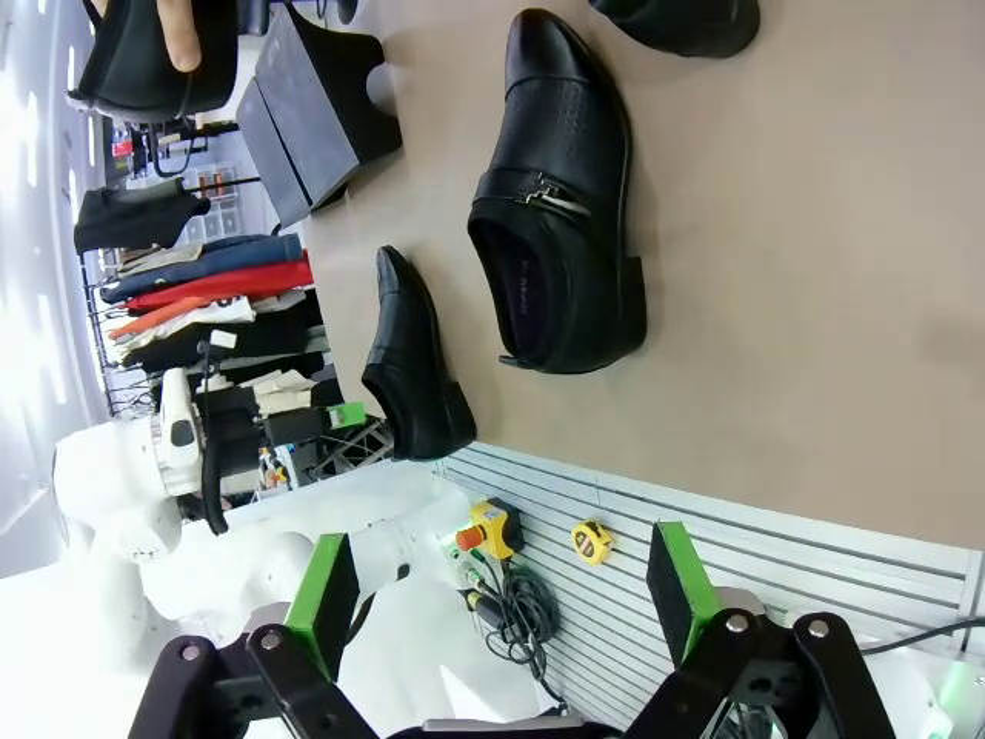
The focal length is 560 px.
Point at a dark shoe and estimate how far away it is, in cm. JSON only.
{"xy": [405, 376], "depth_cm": 62.8}
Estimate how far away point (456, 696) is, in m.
1.182
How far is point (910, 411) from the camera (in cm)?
24.0
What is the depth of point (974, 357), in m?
0.202
